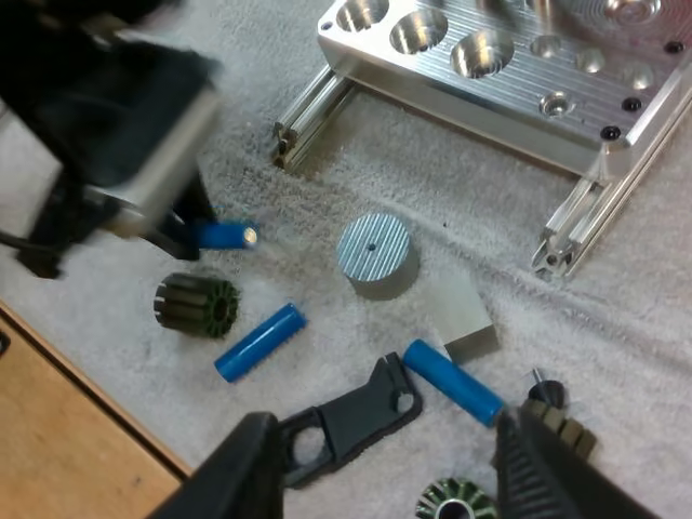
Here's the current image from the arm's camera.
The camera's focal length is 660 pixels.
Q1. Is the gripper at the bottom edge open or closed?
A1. The gripper at the bottom edge is open, with its two fingers apart.

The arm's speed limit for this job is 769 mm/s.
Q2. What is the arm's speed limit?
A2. The arm's speed limit is 769 mm/s.

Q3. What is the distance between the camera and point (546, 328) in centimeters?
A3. about 38.9 centimeters

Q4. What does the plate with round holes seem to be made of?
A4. It seems to be made of machined metal, possibly aluminum.

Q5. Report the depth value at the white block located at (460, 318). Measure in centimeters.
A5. about 36.8 centimeters

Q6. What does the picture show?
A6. It shows a light cloth-like surface with blue cylinders, gear-like parts, metal pieces, a black bracket and a metal plate with holes, with a blurry black gripper at the upper left and dark gripper fingers at the bottom.

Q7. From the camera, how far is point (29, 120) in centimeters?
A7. about 31.2 centimeters

